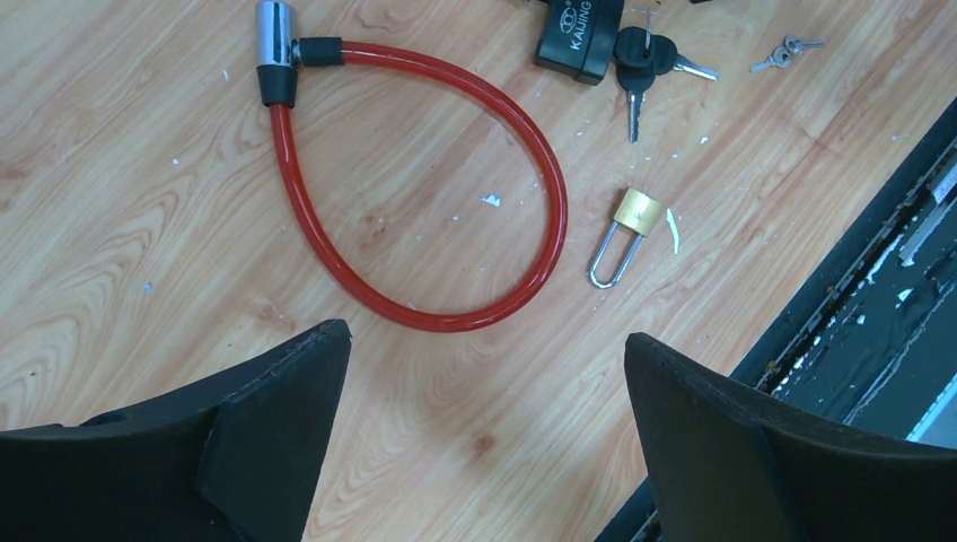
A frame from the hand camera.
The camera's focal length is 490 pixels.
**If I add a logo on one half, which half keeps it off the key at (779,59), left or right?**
left

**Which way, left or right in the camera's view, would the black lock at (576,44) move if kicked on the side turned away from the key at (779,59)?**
right

